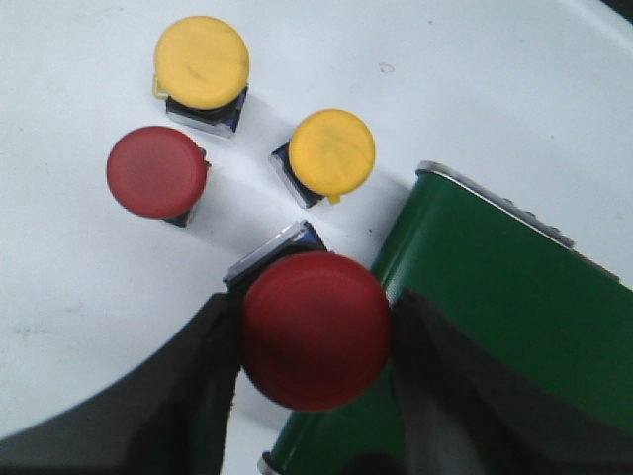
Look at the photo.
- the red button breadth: 34 millimeters
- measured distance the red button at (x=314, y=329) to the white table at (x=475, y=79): 250 millimeters
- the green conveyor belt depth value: 230 millimeters
